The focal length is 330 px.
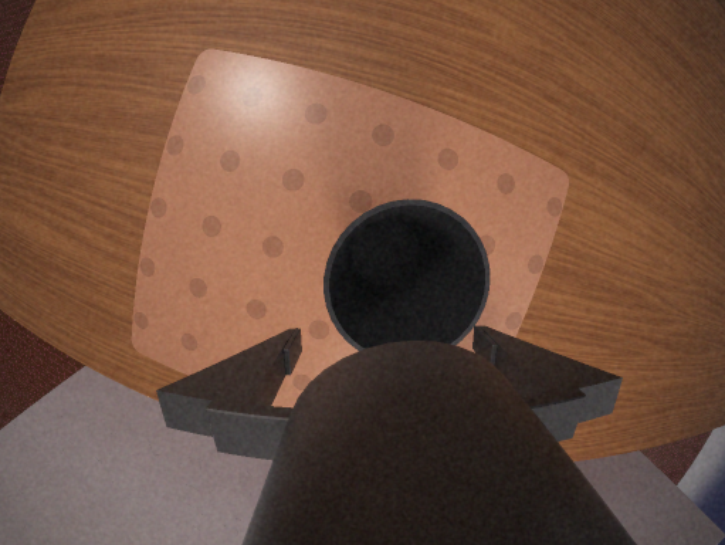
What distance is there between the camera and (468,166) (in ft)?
0.865

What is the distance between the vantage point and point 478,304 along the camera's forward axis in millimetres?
174

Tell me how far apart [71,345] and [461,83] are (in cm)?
52.5

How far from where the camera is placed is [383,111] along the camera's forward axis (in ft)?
0.821

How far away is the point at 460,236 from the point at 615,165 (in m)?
0.256

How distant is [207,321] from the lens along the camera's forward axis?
0.932 ft

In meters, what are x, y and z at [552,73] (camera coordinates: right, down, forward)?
(0.193, -0.196, 0.247)

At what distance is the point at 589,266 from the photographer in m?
0.293

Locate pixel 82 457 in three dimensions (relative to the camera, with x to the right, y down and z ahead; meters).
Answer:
(-0.509, 0.356, 0.379)

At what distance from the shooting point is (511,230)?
0.278 metres

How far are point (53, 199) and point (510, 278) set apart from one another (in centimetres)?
50.2

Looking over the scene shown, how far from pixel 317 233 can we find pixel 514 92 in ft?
0.741

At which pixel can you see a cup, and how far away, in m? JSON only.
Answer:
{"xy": [406, 276], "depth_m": 0.278}

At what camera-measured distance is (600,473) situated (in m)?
0.679

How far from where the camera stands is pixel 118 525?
0.302 metres
